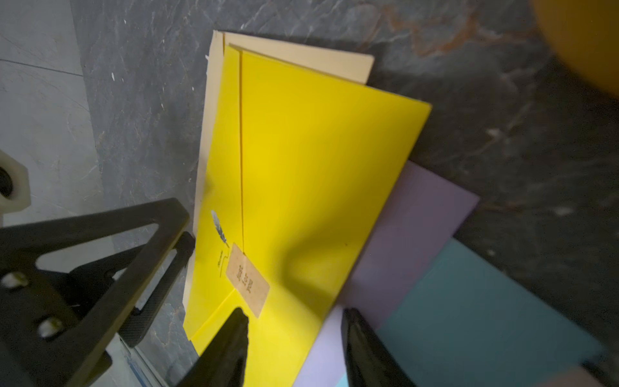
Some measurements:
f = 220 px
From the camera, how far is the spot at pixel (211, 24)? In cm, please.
13.2

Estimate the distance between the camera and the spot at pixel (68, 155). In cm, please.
38.1

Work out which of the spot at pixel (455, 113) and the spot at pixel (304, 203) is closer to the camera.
spot at pixel (455, 113)

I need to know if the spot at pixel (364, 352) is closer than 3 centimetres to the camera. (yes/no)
no

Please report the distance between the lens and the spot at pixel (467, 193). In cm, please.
6.8

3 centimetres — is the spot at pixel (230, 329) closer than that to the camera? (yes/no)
no

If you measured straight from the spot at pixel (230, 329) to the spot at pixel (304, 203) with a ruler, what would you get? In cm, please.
5.5

